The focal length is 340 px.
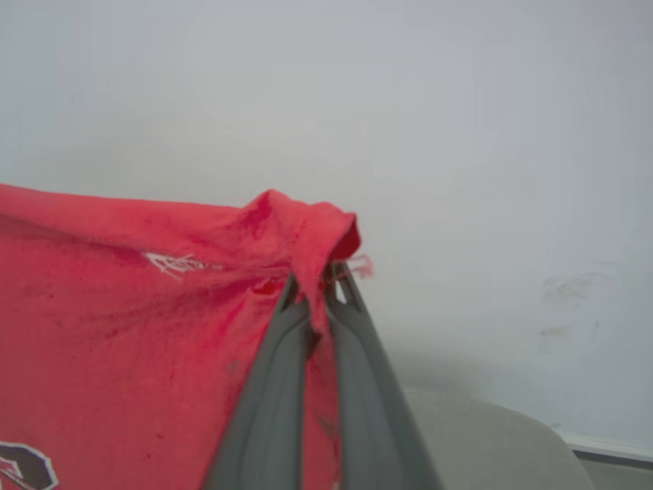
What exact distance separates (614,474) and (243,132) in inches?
39.82

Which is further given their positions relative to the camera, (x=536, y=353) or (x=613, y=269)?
(x=536, y=353)

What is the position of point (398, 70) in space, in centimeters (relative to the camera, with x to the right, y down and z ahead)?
(8.0, -19.4, 36.7)

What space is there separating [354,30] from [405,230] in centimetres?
25.7

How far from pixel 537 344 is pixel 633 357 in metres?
0.172

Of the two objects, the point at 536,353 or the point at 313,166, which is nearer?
the point at 313,166

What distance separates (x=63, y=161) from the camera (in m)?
0.472

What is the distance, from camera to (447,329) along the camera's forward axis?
0.577 meters

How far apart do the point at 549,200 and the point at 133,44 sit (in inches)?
21.66

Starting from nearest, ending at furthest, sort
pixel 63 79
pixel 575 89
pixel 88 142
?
pixel 575 89, pixel 63 79, pixel 88 142

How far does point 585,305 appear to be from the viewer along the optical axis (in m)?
0.517

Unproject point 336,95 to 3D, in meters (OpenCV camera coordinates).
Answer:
(0.011, -0.175, 0.387)

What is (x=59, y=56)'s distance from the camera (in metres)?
0.389

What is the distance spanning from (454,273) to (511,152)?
19.1cm

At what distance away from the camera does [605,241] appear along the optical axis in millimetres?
453

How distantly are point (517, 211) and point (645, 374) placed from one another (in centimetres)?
45.3

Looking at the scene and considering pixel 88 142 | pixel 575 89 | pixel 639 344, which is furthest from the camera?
pixel 639 344

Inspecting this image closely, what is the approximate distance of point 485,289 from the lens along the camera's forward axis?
52.2 cm

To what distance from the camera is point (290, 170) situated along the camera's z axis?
1.454 feet

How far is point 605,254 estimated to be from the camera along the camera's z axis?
1.523 feet

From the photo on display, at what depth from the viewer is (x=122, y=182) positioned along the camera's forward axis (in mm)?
480

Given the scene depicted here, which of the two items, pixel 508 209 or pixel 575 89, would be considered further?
pixel 508 209

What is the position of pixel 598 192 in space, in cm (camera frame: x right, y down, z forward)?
(34.3, -6.6, 41.7)
